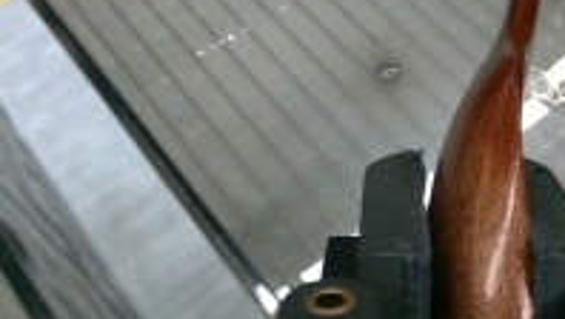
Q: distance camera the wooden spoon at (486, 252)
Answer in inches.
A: 3.0 inches.
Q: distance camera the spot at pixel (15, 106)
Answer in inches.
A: 8.8 inches.
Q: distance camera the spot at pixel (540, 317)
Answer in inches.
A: 2.8 inches.
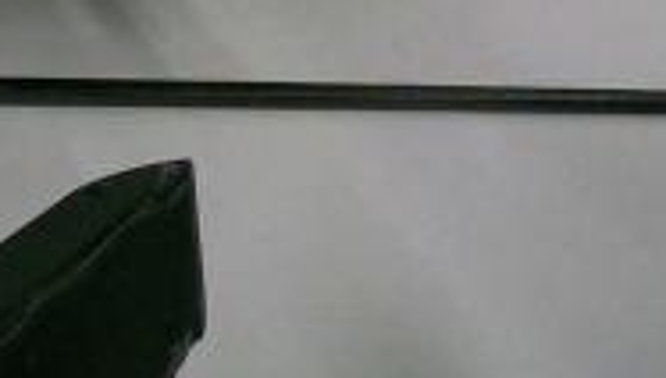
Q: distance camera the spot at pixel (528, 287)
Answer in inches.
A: 5.5 inches.
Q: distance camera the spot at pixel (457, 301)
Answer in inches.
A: 5.7 inches.
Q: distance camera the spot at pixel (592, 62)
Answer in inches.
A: 6.6 inches.
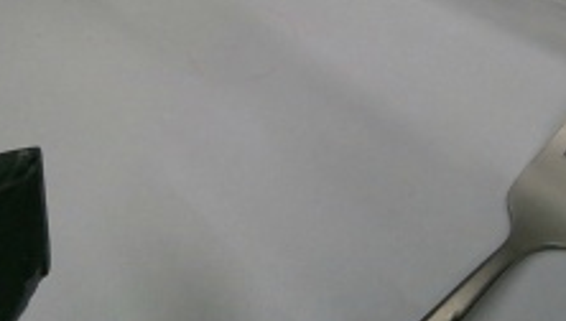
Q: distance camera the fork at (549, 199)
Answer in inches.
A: 5.7 inches.
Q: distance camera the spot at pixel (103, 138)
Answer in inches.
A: 6.9 inches.
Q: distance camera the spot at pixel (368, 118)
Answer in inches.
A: 6.6 inches.
